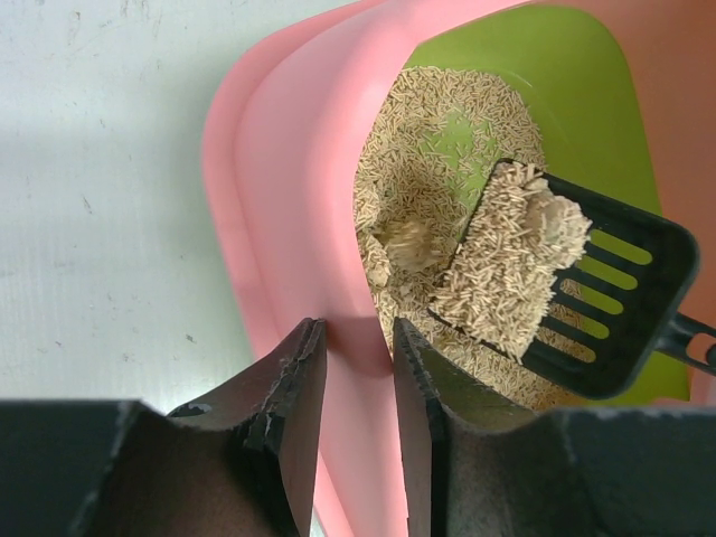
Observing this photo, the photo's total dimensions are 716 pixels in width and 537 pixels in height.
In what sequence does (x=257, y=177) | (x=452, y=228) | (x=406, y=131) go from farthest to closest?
(x=452, y=228)
(x=406, y=131)
(x=257, y=177)

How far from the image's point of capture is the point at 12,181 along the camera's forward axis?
219 millimetres

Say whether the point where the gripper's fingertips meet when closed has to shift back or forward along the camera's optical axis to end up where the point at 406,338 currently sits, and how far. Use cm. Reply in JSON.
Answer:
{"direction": "back", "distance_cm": 3.1}

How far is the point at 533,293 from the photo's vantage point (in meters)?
0.230

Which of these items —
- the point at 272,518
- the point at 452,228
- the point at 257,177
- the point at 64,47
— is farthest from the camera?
the point at 452,228

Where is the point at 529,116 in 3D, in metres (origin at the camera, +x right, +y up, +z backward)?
(0.130, 0.118, -0.330)

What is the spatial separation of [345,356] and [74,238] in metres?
0.175

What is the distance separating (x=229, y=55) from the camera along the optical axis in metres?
0.254

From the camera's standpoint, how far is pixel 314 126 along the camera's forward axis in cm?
13.1

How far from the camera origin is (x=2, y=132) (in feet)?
0.708

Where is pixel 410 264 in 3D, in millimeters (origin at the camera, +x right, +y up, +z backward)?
(33, 5, -285)

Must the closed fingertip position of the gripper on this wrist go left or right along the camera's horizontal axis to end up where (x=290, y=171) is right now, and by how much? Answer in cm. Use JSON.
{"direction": "left", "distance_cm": 2.2}

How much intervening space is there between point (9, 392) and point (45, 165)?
0.119m

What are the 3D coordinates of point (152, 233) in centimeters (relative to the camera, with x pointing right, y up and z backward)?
(-11.6, 2.2, -24.5)

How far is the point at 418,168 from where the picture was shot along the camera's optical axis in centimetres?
29.6

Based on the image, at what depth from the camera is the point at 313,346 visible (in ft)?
0.375

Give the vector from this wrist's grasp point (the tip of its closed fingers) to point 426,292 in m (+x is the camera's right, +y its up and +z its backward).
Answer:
(0.045, 0.005, -0.140)

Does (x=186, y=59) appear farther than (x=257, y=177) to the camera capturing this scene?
Yes

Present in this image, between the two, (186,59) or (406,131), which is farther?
(406,131)

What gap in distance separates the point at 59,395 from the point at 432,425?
0.243m

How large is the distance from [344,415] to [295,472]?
79 millimetres

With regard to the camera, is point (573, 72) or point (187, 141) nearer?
point (187, 141)

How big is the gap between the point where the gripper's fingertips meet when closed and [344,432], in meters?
0.048

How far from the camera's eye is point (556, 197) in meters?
0.226

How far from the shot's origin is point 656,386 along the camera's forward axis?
306mm

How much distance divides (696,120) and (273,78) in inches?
9.00

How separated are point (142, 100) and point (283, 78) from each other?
125 millimetres
